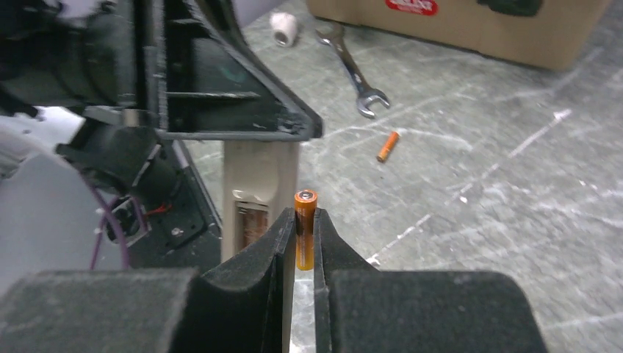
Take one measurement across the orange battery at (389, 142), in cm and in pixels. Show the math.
Actual span ≈ 4.5 cm
Edges: (379, 161), (396, 132)
Apparent span = √((396 - 379)² + (161 - 132)²) = 34 px
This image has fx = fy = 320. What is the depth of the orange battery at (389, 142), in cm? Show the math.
Distance from the camera = focal length · actual span / apparent span = 320 · 4.5 / 34 = 42.4 cm
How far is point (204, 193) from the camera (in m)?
0.45
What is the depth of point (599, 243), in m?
0.31
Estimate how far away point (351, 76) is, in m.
0.49
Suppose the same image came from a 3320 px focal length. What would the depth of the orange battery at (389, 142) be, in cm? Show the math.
Distance from the camera = focal length · actual span / apparent span = 3320 · 4.5 / 34 = 439.4 cm
